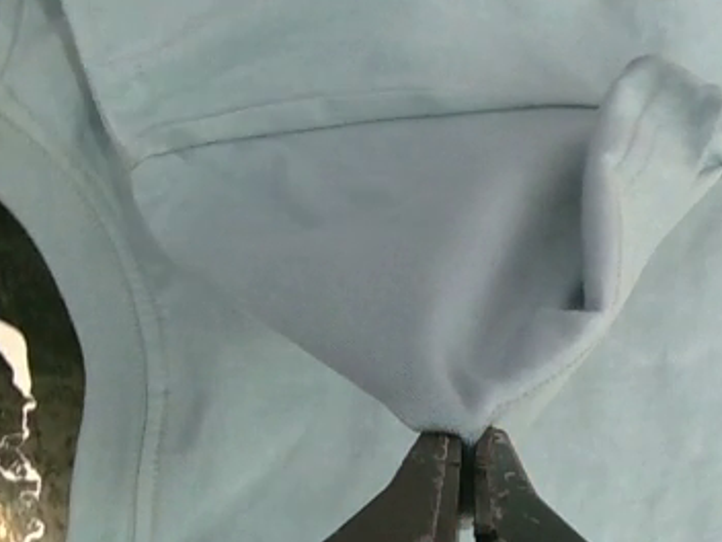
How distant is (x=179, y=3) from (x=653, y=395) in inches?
9.57

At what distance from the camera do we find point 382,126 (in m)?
0.31

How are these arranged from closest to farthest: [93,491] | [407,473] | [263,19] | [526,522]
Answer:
[526,522]
[407,473]
[93,491]
[263,19]

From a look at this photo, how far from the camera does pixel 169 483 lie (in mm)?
286

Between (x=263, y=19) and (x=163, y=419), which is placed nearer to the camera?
(x=163, y=419)

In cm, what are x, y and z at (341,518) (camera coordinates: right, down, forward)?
(-0.7, 9.3, 29.8)

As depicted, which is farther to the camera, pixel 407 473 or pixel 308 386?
pixel 308 386

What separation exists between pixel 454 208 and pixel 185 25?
0.397 feet

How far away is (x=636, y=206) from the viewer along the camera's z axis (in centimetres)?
27.6

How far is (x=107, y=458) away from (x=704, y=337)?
25.0 cm

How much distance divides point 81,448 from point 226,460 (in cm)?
4.8

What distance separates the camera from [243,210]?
28.5 centimetres

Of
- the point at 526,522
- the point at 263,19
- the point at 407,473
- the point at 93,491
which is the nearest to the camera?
the point at 526,522

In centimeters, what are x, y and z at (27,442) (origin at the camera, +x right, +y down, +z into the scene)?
(-10.9, 5.7, 27.8)

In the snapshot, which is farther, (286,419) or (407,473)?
(286,419)

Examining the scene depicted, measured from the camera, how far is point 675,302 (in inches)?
13.40

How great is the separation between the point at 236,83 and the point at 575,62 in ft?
0.45

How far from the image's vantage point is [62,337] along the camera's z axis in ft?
0.93

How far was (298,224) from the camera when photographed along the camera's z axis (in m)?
0.27

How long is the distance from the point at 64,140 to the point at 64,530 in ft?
0.43

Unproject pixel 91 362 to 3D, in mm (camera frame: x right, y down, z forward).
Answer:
(-90, 32, 285)

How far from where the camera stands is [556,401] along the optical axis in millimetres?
323

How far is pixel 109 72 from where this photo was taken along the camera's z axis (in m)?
0.29
